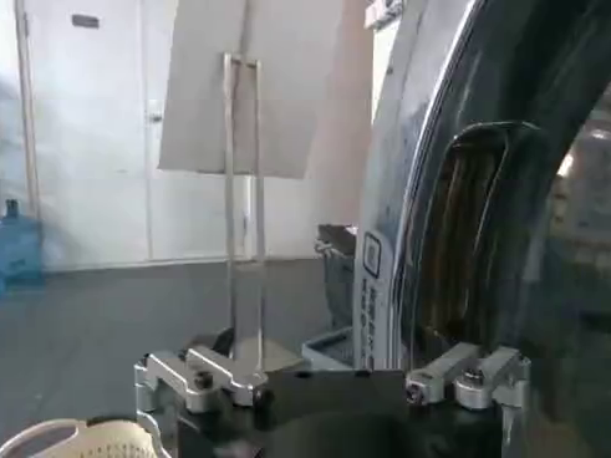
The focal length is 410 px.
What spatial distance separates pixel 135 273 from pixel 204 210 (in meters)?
0.70

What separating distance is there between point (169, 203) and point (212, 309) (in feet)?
4.43

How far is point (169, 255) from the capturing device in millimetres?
3172

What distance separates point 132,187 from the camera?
3.05 meters

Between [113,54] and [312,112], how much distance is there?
2190mm

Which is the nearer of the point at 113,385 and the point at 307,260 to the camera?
the point at 113,385

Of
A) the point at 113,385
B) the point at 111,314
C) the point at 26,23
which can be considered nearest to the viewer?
the point at 113,385

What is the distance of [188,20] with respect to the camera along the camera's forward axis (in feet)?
3.84

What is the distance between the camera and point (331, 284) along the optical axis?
155.5 cm

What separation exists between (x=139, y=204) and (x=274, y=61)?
211.2 cm

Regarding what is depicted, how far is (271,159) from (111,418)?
3.105 feet

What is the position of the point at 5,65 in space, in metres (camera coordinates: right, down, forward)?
(-2.002, -1.090, 2.751)

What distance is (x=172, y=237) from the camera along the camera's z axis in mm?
3166

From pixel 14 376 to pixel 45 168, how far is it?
204.0 centimetres

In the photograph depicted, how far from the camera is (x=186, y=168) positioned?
1.32m

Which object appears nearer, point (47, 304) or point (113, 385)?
point (113, 385)

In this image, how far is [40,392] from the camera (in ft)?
3.85

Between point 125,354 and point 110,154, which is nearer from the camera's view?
point 125,354

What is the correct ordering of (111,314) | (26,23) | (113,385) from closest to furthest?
(113,385) < (111,314) < (26,23)

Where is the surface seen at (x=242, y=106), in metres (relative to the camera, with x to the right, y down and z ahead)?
(-0.202, -0.390, 1.324)

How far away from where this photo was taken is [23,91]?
9.154 ft

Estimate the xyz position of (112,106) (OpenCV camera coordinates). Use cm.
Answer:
(-138.1, -87.6, 295.7)

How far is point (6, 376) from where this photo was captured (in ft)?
4.16
